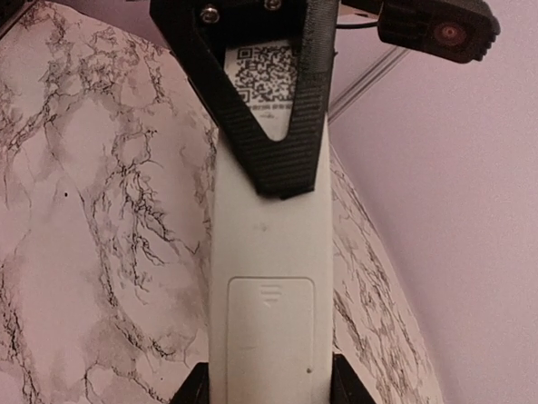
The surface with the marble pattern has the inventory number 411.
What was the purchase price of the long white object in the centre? The photo cannot show this.
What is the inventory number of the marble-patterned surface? The inventory number of the marble-patterned surface is 411.
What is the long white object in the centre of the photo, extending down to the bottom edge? It appears to be a remote control, seen from the back.
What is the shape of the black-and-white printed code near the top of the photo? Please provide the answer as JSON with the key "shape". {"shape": "square"}
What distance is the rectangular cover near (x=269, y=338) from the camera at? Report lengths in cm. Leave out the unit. 8.1
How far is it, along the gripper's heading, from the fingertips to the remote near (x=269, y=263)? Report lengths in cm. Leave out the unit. 1.0
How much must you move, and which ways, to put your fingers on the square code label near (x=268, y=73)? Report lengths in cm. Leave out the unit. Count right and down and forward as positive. 0.0, -8.7, 4.6
